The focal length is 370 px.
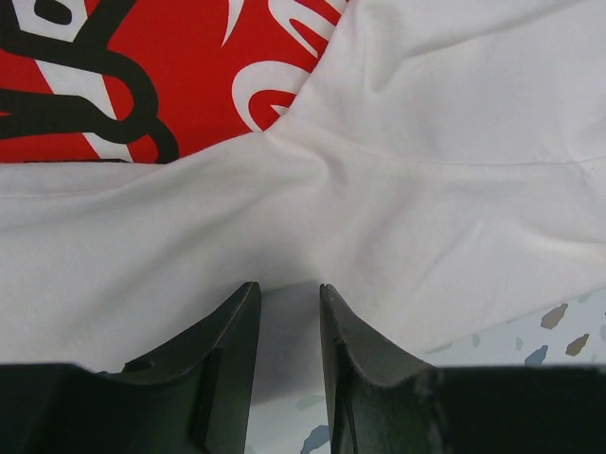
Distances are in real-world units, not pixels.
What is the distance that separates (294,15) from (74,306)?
0.131m

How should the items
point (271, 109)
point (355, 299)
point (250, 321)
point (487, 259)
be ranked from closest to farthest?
point (250, 321) → point (271, 109) → point (355, 299) → point (487, 259)

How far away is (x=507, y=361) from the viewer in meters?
0.206

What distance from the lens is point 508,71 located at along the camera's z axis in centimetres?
16.9

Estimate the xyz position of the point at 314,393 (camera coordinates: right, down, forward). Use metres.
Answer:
(0.003, 0.075, 0.168)

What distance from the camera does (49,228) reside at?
12.2 centimetres

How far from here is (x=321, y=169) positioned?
0.144 meters

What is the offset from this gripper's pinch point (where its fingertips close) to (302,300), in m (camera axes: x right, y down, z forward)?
(0.005, 0.005, 0.008)

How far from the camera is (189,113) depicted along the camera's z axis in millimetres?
131

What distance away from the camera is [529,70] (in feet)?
0.570

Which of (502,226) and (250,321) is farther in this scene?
(502,226)

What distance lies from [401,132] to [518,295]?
0.113 meters

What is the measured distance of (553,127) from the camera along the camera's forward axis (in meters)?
0.184

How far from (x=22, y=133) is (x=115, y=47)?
0.134 ft

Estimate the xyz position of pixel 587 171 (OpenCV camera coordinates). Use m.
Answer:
(0.150, -0.031, 0.196)

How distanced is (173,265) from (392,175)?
0.095m

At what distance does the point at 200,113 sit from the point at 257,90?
0.074ft

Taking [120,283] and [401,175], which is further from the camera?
[401,175]

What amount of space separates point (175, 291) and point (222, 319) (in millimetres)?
47

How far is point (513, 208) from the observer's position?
0.592 feet

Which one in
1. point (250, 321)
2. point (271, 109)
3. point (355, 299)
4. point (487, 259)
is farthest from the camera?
point (487, 259)

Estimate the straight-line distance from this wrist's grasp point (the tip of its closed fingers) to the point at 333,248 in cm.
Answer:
2.6

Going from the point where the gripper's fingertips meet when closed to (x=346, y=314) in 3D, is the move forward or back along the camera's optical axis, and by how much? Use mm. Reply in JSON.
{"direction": "back", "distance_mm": 41}

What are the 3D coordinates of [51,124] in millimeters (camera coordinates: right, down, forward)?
(-84, -35, 119)

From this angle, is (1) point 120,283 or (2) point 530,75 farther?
(2) point 530,75

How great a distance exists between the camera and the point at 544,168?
0.184 metres

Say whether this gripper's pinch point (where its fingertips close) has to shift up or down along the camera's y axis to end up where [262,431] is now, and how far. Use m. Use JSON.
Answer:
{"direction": "down", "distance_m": 0.066}
